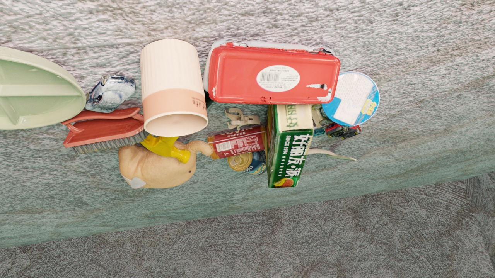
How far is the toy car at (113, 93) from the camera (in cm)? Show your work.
Opposite edges: (125, 75), (95, 111)
Real size ≈ 7.2 cm
Size in pixels = sqrt((125 - 95)^2 + (111 - 75)^2) = 47 px
Focal length ≈ 350 px
Distance = focal length * real size / size in pixels = 350 * 7.2 / 47 = 53.6 cm
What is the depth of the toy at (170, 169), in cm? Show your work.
Opposite edges: (119, 161), (212, 152)
Real size ≈ 21.7 cm
Size in pixels = sqrt((212 - 119)^2 + (161 - 152)^2) = 93 px
Distance = focal length * real size / size in pixels = 350 * 21.7 / 93 = 81.7 cm
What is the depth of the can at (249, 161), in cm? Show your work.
Opposite edges: (228, 164), (265, 159)
Real size ≈ 10.2 cm
Size in pixels = sqrt((265 - 228)^2 + (164 - 159)^2) = 37 px
Distance = focal length * real size / size in pixels = 350 * 10.2 / 37 = 96.5 cm
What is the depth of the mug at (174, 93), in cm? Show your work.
Opposite edges: (170, 38), (176, 136)
Real size ≈ 13.4 cm
Size in pixels = sqrt((176 - 170)^2 + (136 - 38)^2) = 98 px
Distance = focal length * real size / size in pixels = 350 * 13.4 / 98 = 47.9 cm
